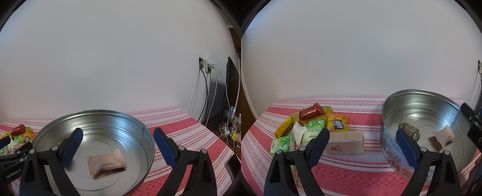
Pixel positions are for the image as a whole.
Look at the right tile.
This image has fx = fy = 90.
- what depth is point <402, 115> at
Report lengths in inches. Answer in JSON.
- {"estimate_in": 9.5}
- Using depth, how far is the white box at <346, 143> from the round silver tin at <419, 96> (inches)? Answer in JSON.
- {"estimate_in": 9.4}
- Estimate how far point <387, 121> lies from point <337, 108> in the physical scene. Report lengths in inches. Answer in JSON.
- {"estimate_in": 7.1}
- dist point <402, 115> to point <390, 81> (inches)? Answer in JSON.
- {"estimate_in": 5.8}
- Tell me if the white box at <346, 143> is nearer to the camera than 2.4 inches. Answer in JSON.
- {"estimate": false}
